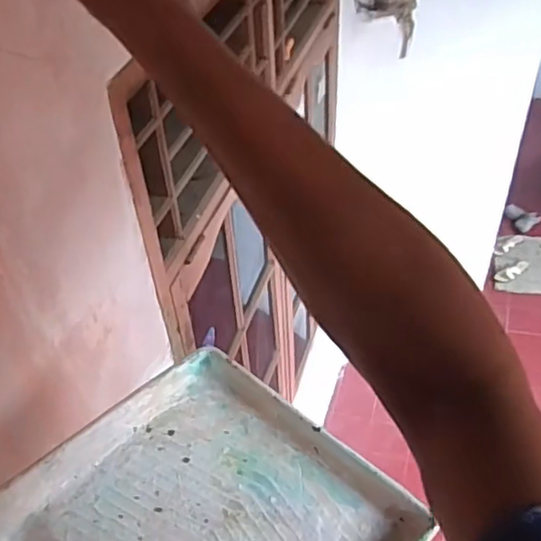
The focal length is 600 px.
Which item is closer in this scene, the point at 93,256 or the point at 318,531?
the point at 318,531

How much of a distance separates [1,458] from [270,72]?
3.664ft

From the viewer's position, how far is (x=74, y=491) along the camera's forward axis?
50.5cm

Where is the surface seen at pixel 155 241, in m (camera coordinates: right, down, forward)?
(-0.193, -0.043, 0.979)

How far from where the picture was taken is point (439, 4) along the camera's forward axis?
246.6 cm

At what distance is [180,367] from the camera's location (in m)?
0.597

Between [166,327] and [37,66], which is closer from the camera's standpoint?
[37,66]

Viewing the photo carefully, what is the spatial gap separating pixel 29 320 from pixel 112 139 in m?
0.285

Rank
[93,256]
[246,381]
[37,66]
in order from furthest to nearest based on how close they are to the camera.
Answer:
1. [93,256]
2. [37,66]
3. [246,381]

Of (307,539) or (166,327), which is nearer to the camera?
(307,539)

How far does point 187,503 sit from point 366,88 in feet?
7.471

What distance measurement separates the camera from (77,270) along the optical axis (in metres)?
0.758

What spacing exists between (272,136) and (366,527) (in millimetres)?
377

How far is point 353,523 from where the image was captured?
0.519 meters

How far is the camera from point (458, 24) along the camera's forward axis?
2543mm

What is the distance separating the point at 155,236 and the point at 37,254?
31.7 centimetres

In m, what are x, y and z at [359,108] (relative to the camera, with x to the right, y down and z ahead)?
(0.325, -0.615, 2.600)

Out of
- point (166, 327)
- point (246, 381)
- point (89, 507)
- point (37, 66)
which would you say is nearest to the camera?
point (89, 507)

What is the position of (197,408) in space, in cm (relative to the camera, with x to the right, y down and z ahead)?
(-7.5, 14.1, 58.7)

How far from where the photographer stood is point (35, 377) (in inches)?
26.60

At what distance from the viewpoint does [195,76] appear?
0.281m

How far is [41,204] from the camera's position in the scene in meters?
0.679

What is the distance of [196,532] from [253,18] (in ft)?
3.656
